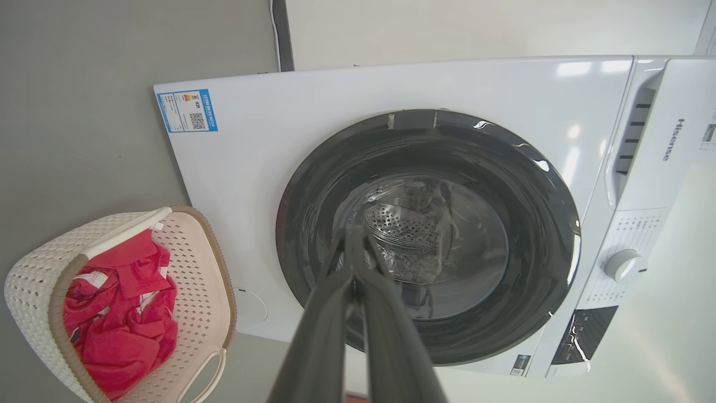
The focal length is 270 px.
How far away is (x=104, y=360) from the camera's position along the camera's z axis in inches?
14.01

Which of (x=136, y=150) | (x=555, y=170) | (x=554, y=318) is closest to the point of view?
(x=555, y=170)

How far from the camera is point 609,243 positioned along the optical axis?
1.482 feet

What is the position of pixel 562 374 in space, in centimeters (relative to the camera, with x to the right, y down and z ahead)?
(45.9, 35.7, 59.9)

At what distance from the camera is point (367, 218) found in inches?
20.11

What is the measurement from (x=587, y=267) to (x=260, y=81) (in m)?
0.622

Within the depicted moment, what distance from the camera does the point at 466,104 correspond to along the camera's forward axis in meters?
0.375

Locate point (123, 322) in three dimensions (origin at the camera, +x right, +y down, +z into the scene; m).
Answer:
(-0.344, 0.158, 0.393)

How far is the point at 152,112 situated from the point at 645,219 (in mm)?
846

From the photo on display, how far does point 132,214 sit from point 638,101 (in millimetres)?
692

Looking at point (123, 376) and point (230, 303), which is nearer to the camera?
point (123, 376)

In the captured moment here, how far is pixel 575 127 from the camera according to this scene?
1.222 ft

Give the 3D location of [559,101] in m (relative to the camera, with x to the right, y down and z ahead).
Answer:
(0.270, -0.152, 0.360)

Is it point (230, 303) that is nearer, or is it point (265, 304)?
point (230, 303)

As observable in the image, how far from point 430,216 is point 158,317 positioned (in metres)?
0.489

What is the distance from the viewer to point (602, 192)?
1.355 feet

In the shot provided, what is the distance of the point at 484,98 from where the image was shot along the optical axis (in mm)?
368

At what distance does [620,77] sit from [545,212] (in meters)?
0.196

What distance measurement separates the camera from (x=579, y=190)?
413 mm

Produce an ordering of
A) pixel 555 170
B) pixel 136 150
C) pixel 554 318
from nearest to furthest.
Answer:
pixel 555 170
pixel 136 150
pixel 554 318

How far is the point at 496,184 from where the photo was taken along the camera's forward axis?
1.307 feet

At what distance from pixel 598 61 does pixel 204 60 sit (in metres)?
0.696

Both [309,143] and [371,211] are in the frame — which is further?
[371,211]
